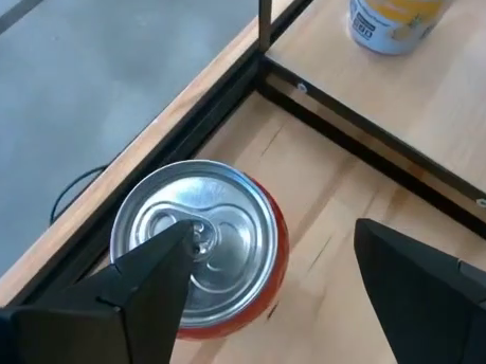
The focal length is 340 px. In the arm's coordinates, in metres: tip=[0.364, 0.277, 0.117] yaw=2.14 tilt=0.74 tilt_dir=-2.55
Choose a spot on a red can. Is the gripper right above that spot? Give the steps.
Red can: pixel (207, 254)
Going straight down, the gripper lands at: (269, 269)
Gap right in the picture ≈ -0.023 m
Gap up in the picture ≈ -0.006 m (measured parallel to the ground, though from here the point appears above the landing spot)
Picture right, in the arm's axes = (cos(yaw), sin(yaw)) = (cos(2.14), sin(2.14)) = (-0.539, 0.842)
Picture up, in the arm's axes = (-sin(yaw), cos(yaw)) = (-0.842, -0.539)
Move = gap right × picture right + gap up × picture up = -0.023 × (-0.539, 0.842) + (-0.006) × (-0.842, -0.539) = (0.017, -0.016) m
New position = tip + move = (0.364, 0.277) + (0.017, -0.016) = (0.381, 0.261) m
Length of the move = √(0.017² + (-0.016)²) = 0.023 m
Lined up (within 0.02 m)? 0.023 ≥ 0.02, so no
